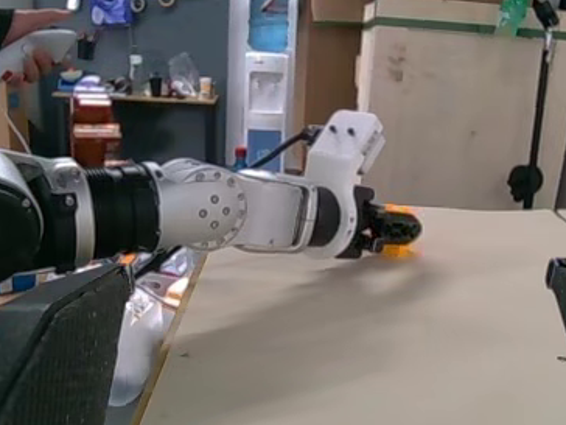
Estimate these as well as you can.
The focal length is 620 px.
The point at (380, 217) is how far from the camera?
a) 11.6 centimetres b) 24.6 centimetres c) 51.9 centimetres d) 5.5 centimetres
c
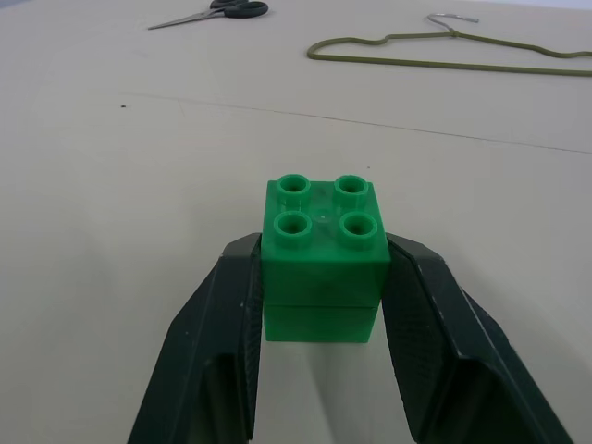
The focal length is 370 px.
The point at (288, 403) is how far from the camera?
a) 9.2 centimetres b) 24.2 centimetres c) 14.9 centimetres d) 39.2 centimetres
a
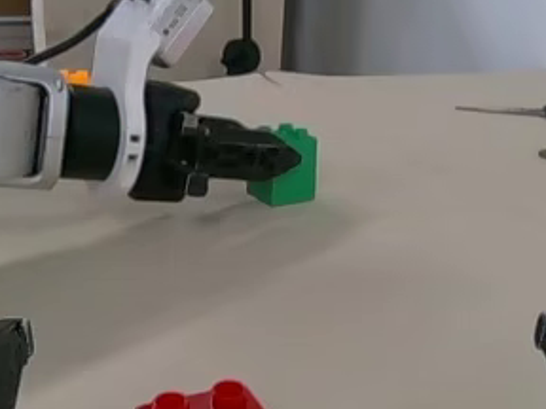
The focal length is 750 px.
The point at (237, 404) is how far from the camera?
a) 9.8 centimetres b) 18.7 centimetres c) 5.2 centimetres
b
